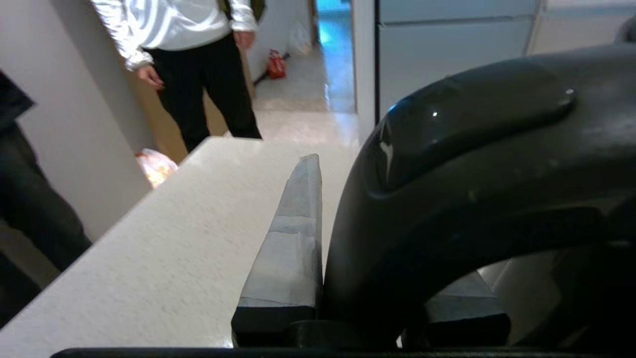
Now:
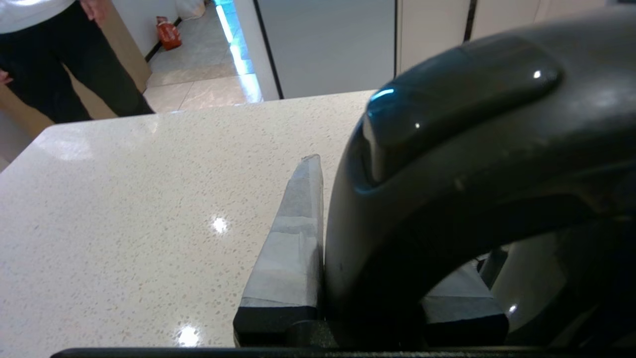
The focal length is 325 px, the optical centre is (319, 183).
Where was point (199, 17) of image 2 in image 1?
[304, 54]
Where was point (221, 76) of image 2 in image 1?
[317, 111]
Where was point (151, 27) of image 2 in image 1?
[263, 57]
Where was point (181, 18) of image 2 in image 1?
[288, 53]
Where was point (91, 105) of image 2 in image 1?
[212, 118]
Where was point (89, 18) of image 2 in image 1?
[237, 46]
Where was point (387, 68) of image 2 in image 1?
hidden
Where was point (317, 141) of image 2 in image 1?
hidden
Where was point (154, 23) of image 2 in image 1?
[267, 55]
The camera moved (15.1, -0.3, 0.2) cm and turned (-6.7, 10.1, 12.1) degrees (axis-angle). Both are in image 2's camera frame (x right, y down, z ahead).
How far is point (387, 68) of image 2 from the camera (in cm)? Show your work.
Same point in image 1: hidden, so can't triangulate
Estimated depth ≈ 183.8 cm
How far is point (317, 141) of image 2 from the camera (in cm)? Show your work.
Same point in image 1: hidden, so can't triangulate
Estimated depth ≈ 45.2 cm
